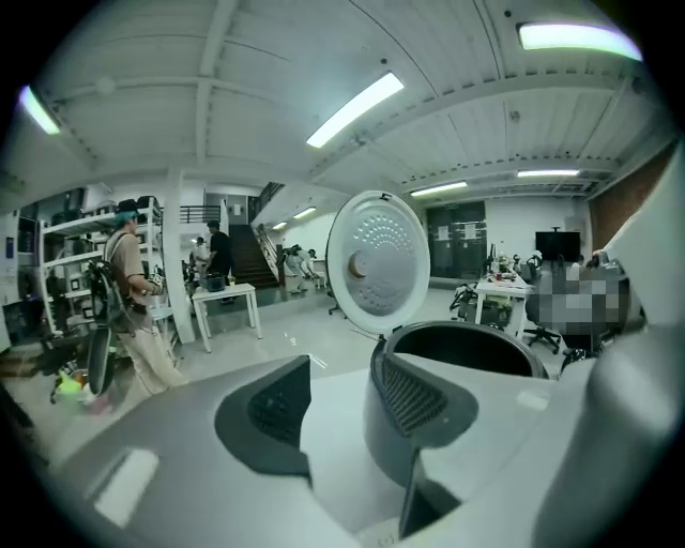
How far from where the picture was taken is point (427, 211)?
15.452ft

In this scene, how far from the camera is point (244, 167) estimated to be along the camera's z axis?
218.5 centimetres

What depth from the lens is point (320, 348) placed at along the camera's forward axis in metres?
1.901

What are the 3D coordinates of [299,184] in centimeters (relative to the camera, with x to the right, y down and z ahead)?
(-92.8, -188.3, 299.2)

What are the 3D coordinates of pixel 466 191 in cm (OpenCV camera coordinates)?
(301.7, -212.3, 318.6)

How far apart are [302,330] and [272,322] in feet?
2.213

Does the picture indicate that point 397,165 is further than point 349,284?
Yes

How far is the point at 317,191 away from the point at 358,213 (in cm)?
376.4

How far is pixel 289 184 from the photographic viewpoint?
2896 mm

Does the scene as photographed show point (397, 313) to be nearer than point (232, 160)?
Yes

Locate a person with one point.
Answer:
[134, 294]

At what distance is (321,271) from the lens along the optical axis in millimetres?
4596

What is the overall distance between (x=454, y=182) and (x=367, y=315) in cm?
347.3

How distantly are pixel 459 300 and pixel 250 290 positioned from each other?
333.6 cm

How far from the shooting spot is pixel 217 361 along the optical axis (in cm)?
148.7

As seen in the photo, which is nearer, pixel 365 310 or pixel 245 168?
pixel 365 310

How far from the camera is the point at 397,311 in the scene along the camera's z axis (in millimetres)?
318

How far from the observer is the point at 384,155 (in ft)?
7.882
